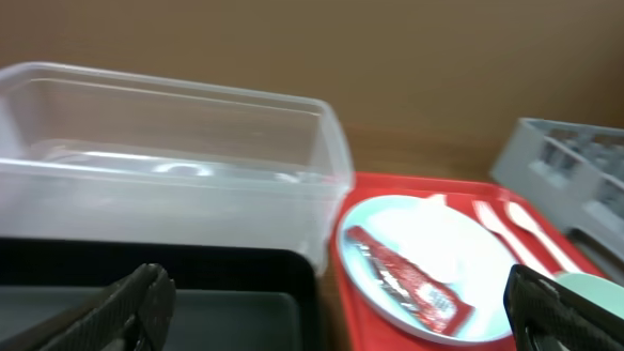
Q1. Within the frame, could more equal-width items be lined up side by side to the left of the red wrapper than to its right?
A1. yes

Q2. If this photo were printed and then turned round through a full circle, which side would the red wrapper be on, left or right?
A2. right

